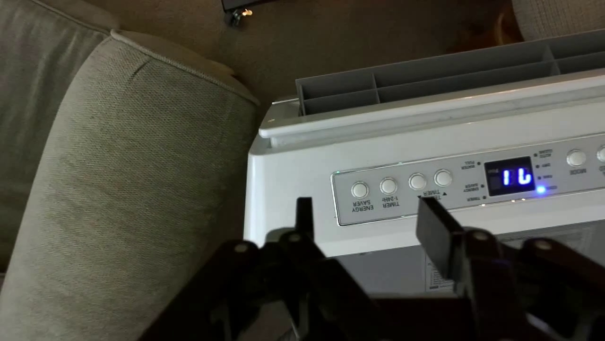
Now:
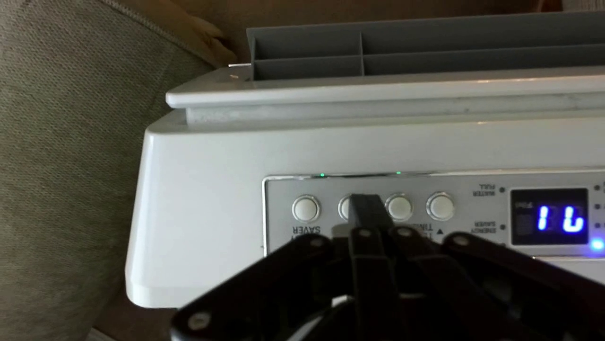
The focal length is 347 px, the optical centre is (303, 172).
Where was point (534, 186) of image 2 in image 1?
[498, 158]
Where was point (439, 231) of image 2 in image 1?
[444, 193]
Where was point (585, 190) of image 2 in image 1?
[529, 157]
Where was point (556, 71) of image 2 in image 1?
[502, 87]
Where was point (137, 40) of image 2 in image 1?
[210, 93]
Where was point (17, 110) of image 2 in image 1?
[128, 153]
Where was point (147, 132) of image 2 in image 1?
[250, 155]
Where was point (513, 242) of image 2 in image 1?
[490, 194]
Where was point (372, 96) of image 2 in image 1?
[391, 116]
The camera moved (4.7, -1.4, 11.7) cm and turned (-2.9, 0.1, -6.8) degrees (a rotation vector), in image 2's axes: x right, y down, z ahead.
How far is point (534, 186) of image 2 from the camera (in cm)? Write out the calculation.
Same point in image 1: (498, 158)
Lens distortion: small
Without the rotation = (498, 158) rotated by (2.9, -0.1, 6.8) degrees = (499, 164)
Parallax in x = 499 − 534 = -35 px
Pixels from centre = 499 − 303 = 196 px
Depth = (focal length × move right − pixels from centre × move ahead) / parallax = (347 × 4.7 − 196 × 11.7) / (-35) = (1630.9 − 2293.2) / (-35) = -662.3 / (-35) = 18.9 cm
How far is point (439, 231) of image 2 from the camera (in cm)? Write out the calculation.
Same point in image 1: (444, 193)
Lens distortion: small
Without the rotation = (444, 193) rotated by (2.9, -0.1, 6.8) degrees = (440, 192)
Parallax in y = 192 − 231 = -39 px
Pixels from centre = 192 − 172 = 20 px
Depth = (focal length × move down − pixels from centre × move ahead) / parallax = (347 × (-1.4) − 20 × 11.7) / (-39) = (-485.8 − 234) / (-39) = -719.8 / (-39) = 18.5 cm
